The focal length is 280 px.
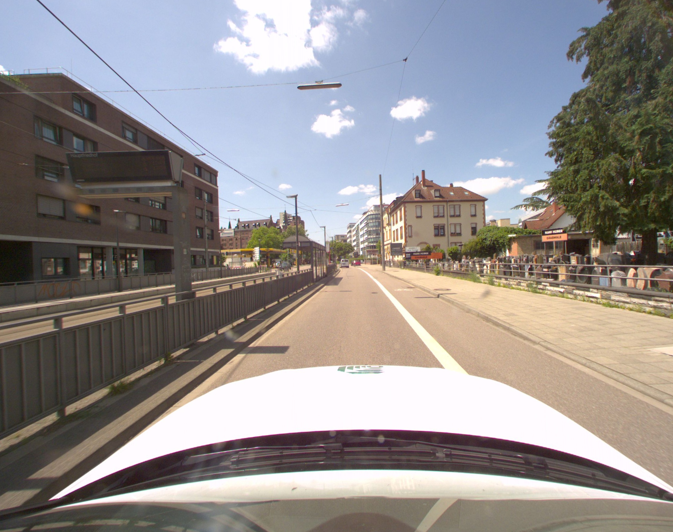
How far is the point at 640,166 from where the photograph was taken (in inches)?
361

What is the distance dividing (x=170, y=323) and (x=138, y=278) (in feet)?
57.3

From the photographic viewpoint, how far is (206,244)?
1537 inches

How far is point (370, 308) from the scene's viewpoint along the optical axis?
8713mm

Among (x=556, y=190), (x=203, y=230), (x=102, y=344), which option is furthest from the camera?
(x=203, y=230)

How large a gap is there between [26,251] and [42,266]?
1341 mm

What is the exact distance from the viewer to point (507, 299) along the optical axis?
854cm

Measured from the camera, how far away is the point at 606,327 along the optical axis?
197 inches

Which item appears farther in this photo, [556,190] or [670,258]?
[556,190]

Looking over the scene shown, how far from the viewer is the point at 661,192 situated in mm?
8058

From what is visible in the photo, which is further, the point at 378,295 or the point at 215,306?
the point at 378,295

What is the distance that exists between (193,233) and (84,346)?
42.9 m

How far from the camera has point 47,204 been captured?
2324 centimetres

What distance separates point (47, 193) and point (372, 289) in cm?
2623

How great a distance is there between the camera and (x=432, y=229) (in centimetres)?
4838

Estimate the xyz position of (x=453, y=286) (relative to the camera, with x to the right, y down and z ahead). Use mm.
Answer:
(5652, 968, 13055)

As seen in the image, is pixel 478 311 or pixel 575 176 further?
pixel 575 176

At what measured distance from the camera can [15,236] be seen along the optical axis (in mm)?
21023

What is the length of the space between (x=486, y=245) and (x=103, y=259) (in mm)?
42121

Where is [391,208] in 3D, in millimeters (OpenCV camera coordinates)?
(12231, -12367, 60321)

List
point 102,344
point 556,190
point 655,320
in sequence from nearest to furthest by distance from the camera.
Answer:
1. point 102,344
2. point 655,320
3. point 556,190

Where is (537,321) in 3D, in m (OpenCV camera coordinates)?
(4.38, 1.19, 5.80)

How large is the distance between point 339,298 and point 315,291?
2399mm
